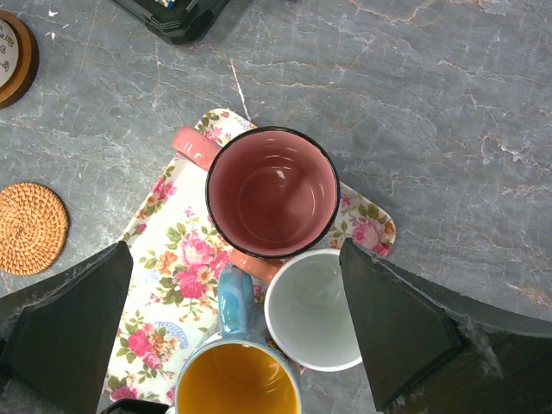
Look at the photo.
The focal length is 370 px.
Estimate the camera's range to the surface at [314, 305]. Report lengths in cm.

It's roughly 34.4 cm from the lens.

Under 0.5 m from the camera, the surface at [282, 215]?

yes

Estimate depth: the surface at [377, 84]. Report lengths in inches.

14.4 in, roughly.

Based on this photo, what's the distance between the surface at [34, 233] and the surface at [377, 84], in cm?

37.9 cm or so.

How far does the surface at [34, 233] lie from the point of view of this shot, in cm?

It's about 36.8 cm away.

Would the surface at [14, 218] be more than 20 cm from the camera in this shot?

yes

